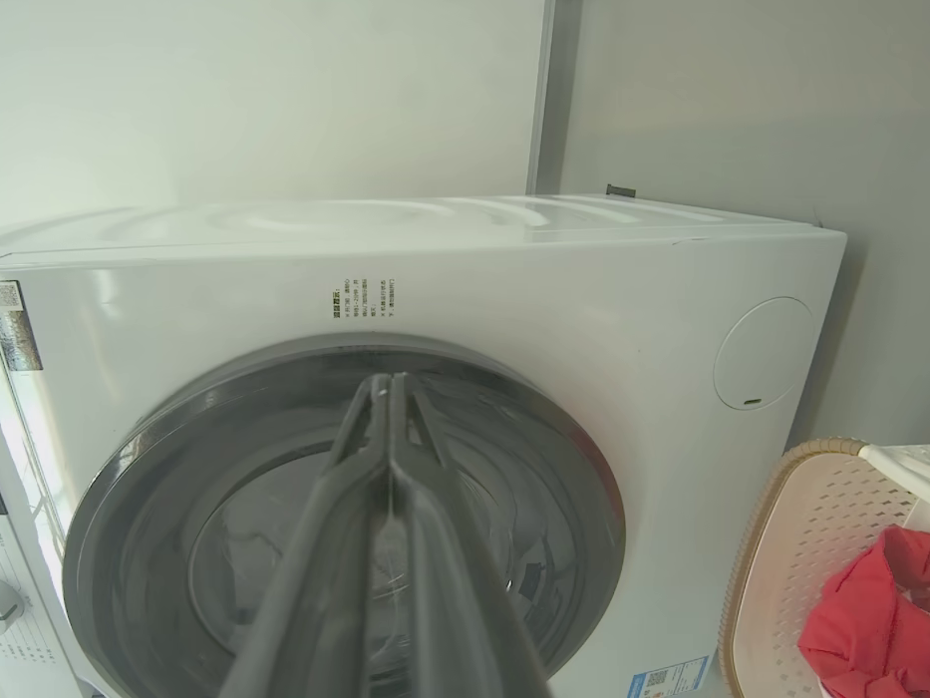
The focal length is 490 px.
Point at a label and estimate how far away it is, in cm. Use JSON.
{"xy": [365, 295], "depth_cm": 38.0}
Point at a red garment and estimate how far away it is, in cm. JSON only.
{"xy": [874, 644], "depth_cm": 36.0}
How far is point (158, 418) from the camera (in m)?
0.371
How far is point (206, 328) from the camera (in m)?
0.374
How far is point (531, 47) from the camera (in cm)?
86.5
